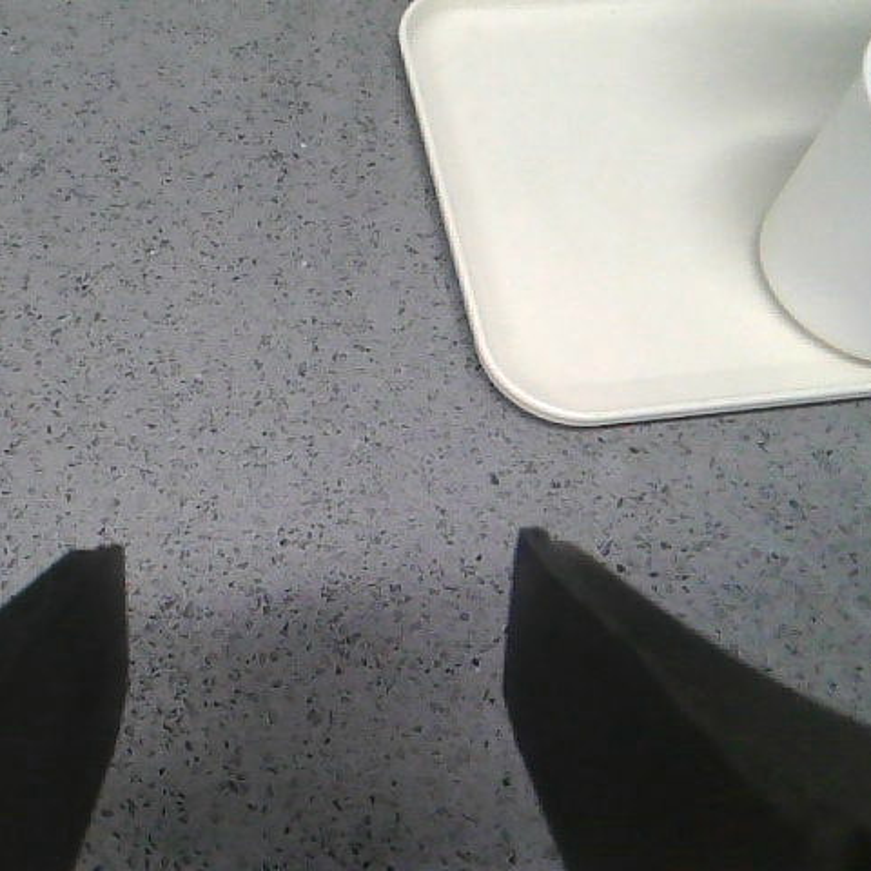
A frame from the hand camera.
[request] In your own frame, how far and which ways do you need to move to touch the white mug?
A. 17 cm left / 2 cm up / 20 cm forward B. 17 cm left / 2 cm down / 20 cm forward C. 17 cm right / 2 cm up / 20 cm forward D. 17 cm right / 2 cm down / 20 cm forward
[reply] C
